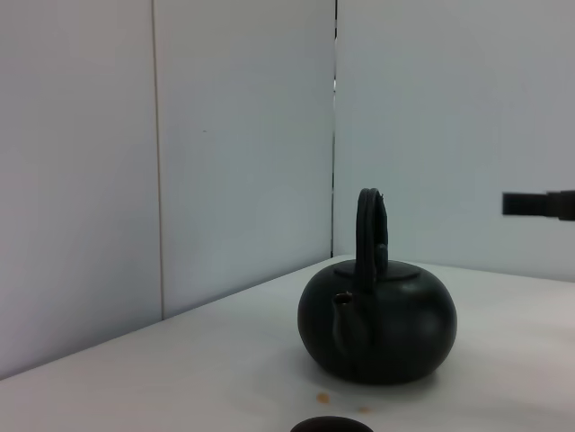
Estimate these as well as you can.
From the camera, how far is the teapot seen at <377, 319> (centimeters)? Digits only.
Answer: 40.0
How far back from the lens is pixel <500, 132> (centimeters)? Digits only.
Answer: 79.8
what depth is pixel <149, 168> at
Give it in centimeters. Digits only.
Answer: 59.5
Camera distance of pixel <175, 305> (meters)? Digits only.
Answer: 0.652
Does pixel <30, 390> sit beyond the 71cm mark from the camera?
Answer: no
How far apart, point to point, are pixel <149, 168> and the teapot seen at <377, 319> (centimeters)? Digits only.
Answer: 31.6
